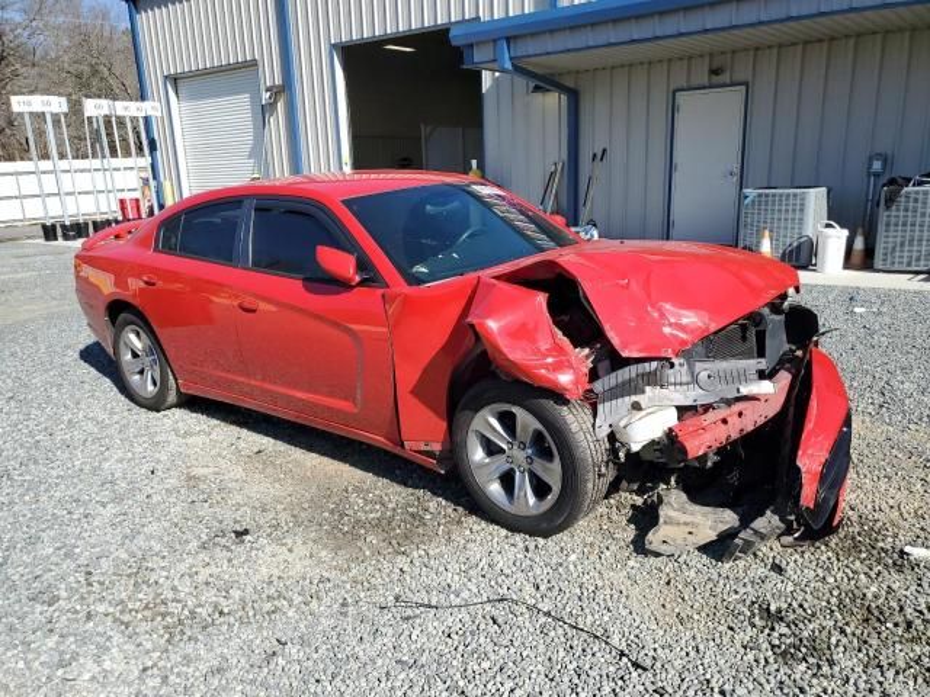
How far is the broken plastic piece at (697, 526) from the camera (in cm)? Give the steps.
Endpoints: (651, 528), (738, 528)
Real size ≈ 36.6 cm
Size in pixels = 738 − 651 = 87 px
Focal length ≈ 750 px
Distance = focal length × real size / size in pixels = 750 × 36.6 / 87 = 315.5 cm
